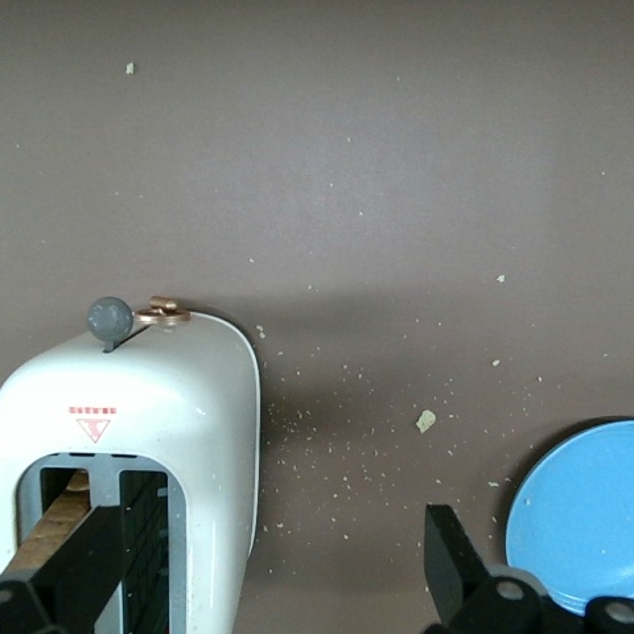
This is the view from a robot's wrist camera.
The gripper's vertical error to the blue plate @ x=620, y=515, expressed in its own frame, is 13.0 centimeters down.
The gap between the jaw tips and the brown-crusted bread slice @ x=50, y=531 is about 14.9 centimeters.
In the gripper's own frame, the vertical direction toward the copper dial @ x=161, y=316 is up.
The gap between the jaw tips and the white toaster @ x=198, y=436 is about 10.8 centimeters.
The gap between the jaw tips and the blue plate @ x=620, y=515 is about 40.9 centimeters.
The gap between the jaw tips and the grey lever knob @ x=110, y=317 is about 15.2 centimeters.
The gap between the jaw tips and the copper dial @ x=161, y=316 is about 22.2 centimeters.
